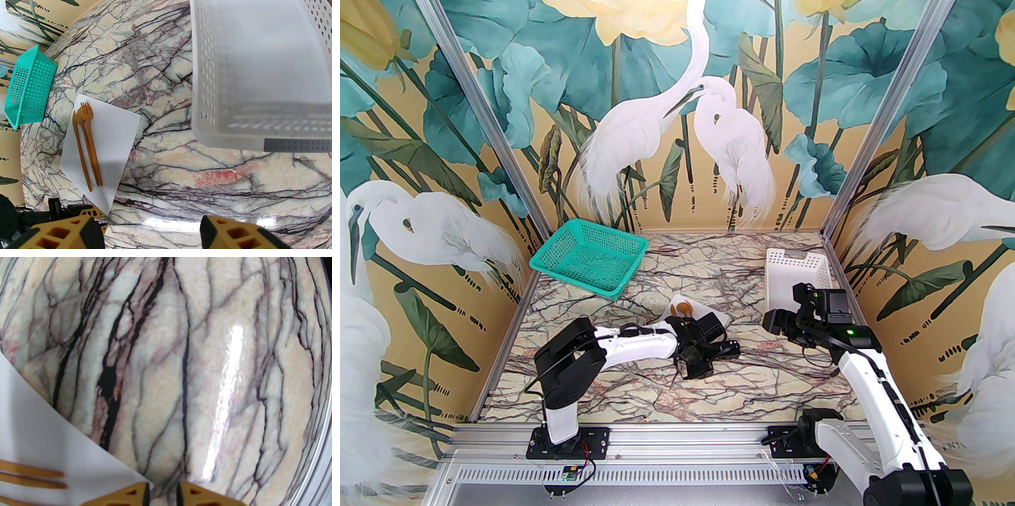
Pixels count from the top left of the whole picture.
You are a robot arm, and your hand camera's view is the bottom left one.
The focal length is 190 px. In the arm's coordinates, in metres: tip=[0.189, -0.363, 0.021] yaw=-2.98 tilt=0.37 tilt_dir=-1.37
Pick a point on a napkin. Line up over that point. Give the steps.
Napkin: at (42, 431)
Going straight down, the gripper lands at: (154, 469)
Offset right in the image ≈ -0.071 m
Offset up in the image ≈ 0.022 m
Image right, in the arm's axes = (cos(yaw), sin(yaw)) = (cos(-2.98), sin(-2.98)) = (-0.987, -0.161)
Image up, in the arm's axes = (-sin(yaw), cos(yaw)) = (0.161, -0.987)
Move = offset right × image right + offset up × image up = -0.071 × (-0.987, -0.161) + 0.022 × (0.161, -0.987) = (0.074, -0.010) m
Goal = tip + move = (0.189, -0.363) + (0.074, -0.010) = (0.263, -0.373) m
Distance to move = √(0.074² + (-0.010)²) = 0.075 m
Lined up to begin with (within 0.02 m)? 0.075 ≥ 0.02, so no
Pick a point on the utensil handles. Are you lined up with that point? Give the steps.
Utensil handles: at (31, 472)
Going straight down, the gripper lands at: (154, 469)
Offset right in the image ≈ -0.089 m
Offset up in the image ≈ -0.011 m
Image right, in the arm's axes = (cos(yaw), sin(yaw)) = (cos(-2.98), sin(-2.98)) = (-0.987, -0.161)
Image up, in the arm's axes = (-sin(yaw), cos(yaw)) = (0.161, -0.987)
Move = offset right × image right + offset up × image up = -0.089 × (-0.987, -0.161) + (-0.011) × (0.161, -0.987) = (0.086, 0.025) m
Goal = tip + move = (0.189, -0.363) + (0.086, 0.025) = (0.275, -0.338) m
Distance to move = √(0.086² + 0.025²) = 0.090 m
Lined up (within 0.02 m)? 0.090 ≥ 0.02, so no
